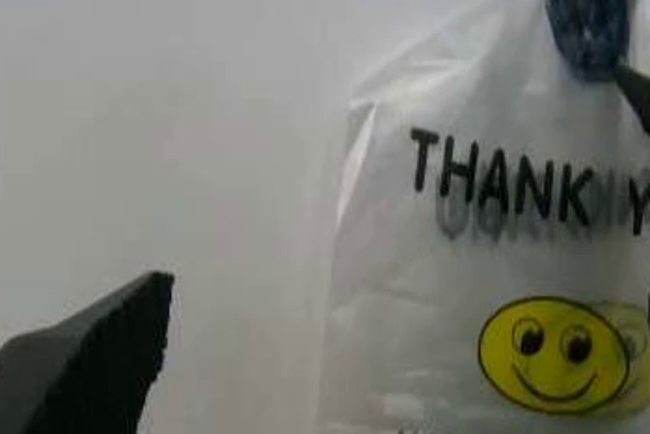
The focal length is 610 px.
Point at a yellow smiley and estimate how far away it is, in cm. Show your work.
Location: (554, 354)
Edge pixels: (481, 356), (628, 356)
Apparent size = 628 - 481 = 147 px
Actual size ~ 10.6 cm
Depth = focal length * actual size / apparent size = 610 * 10.6 / 147 = 44.0 cm
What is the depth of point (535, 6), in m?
0.409
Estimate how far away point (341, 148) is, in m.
0.403
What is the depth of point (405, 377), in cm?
39.8
